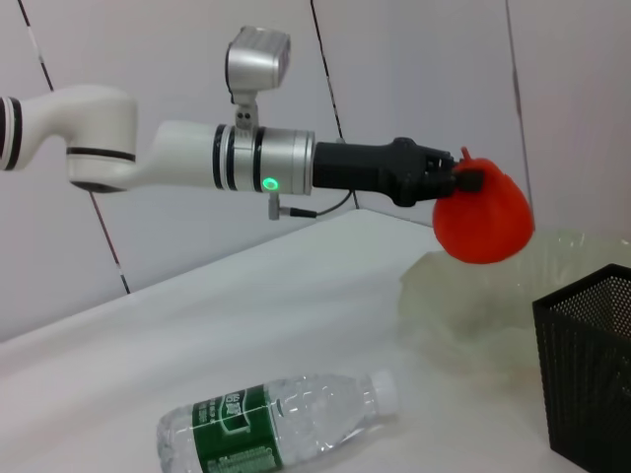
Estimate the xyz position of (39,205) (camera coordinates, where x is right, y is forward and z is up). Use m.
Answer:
(-0.391, 0.835, 0.045)

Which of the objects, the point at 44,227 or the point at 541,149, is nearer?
the point at 541,149

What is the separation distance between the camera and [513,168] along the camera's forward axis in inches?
26.63

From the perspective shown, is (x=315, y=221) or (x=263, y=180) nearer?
(x=263, y=180)

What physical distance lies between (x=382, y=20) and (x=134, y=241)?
477mm

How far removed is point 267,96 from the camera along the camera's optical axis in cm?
93.5

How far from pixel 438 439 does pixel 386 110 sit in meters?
0.535

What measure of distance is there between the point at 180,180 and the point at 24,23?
1.478ft

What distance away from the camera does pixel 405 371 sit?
529mm

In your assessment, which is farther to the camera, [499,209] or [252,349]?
[252,349]

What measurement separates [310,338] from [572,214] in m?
0.302

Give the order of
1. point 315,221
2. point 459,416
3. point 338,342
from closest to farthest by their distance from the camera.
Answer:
point 459,416, point 338,342, point 315,221

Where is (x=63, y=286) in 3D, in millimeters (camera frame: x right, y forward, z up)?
(-374, 871, -70)

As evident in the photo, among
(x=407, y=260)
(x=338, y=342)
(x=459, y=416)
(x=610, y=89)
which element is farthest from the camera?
(x=407, y=260)

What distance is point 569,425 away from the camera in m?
0.374

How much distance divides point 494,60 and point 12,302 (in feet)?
2.328

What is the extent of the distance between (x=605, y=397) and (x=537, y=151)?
355 millimetres

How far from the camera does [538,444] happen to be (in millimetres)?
408

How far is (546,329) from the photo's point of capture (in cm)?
36.0

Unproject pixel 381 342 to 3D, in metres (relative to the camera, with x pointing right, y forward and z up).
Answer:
(0.058, 0.588, -0.103)

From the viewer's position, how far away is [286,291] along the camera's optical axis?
76.6cm

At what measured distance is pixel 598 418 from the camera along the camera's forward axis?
34.9 cm

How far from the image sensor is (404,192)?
0.478 meters
